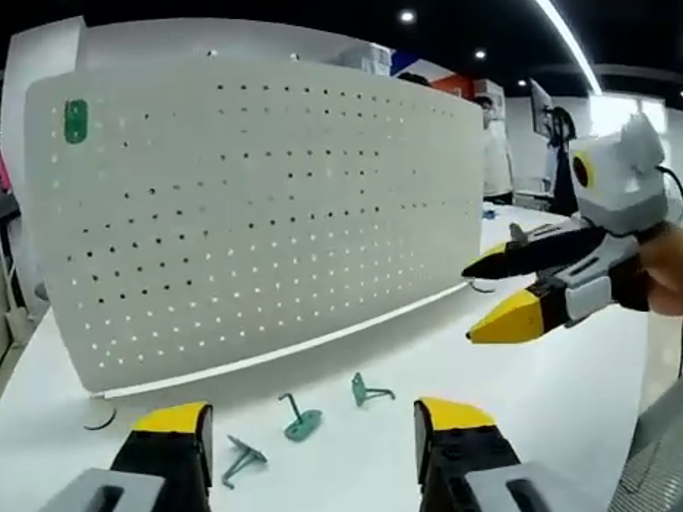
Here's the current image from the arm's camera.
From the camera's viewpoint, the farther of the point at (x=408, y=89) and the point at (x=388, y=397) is the point at (x=408, y=89).
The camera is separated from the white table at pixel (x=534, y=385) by 0.30 m.
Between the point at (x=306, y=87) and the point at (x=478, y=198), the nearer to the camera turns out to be the point at (x=306, y=87).
